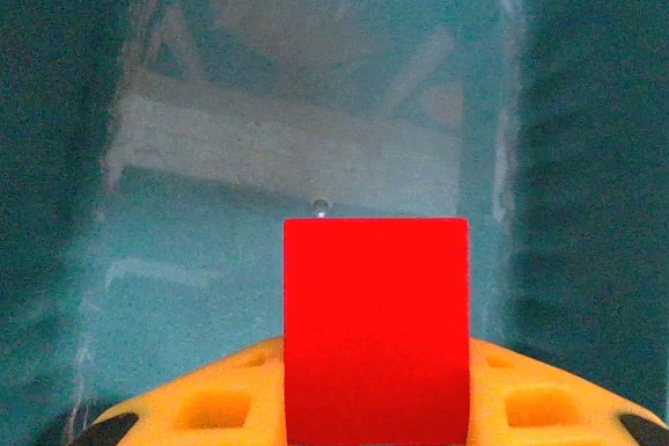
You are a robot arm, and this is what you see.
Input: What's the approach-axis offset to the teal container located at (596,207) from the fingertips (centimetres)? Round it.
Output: 5
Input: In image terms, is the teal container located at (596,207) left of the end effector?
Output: No.
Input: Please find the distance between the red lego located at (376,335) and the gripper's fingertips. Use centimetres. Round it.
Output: 3
